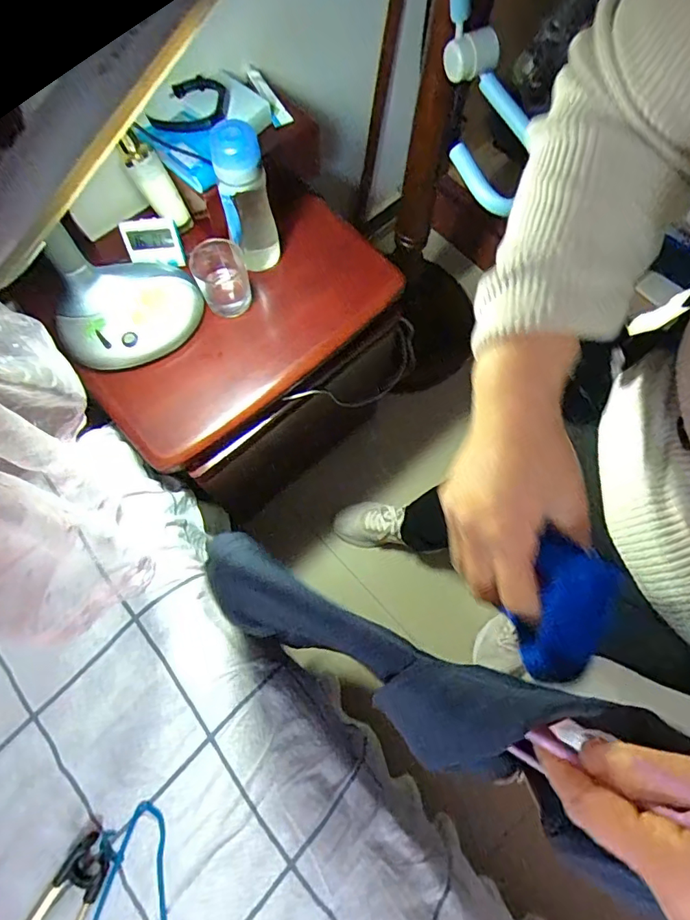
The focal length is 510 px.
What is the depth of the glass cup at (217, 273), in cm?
73.2
